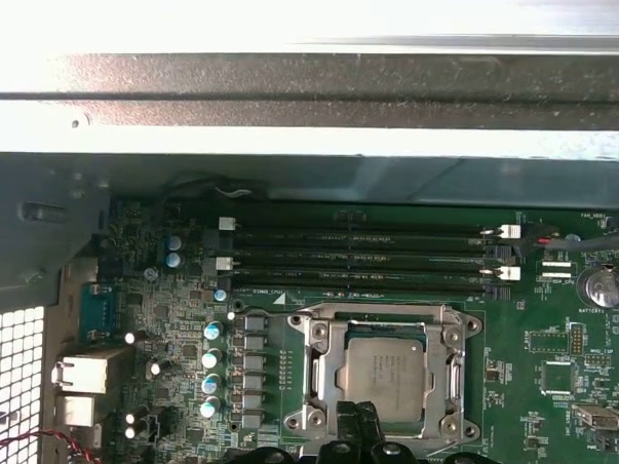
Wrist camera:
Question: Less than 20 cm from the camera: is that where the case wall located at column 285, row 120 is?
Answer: Yep.

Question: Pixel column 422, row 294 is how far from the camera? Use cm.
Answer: 21.6 cm.

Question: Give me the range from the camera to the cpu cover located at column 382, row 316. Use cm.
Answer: 21.6 cm.

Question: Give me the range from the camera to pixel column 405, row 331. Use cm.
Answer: 21.3 cm.

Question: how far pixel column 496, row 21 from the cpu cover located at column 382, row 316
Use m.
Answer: 0.188 m.

